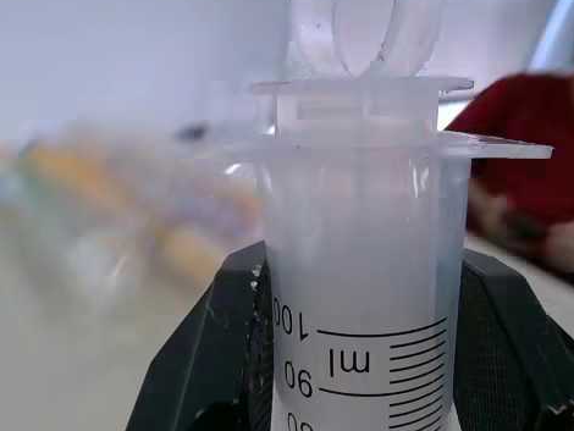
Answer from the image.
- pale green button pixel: not visible
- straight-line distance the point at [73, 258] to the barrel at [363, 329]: 41.4 centimeters
